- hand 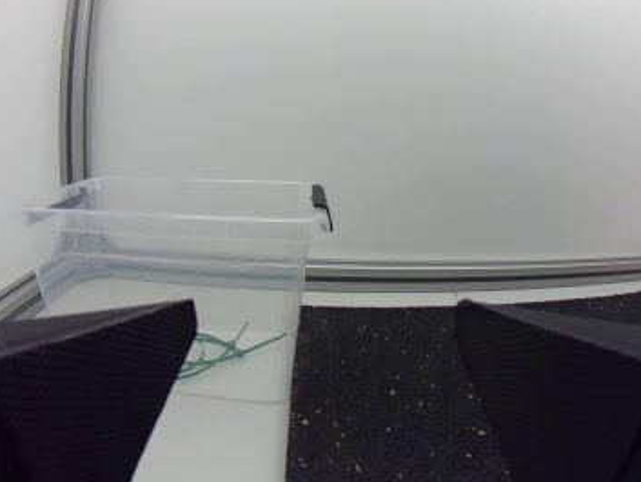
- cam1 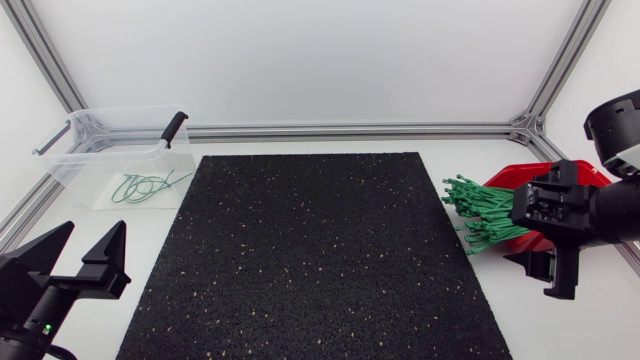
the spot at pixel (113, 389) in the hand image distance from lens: 0.07 meters.
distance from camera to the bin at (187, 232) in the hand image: 0.28 meters.
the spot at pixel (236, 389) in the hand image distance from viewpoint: 0.36 meters.
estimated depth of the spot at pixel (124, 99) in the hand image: 0.57 meters.
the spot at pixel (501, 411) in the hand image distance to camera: 0.08 meters.
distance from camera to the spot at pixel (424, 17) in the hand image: 0.54 meters.
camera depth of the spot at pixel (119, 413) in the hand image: 0.07 meters.
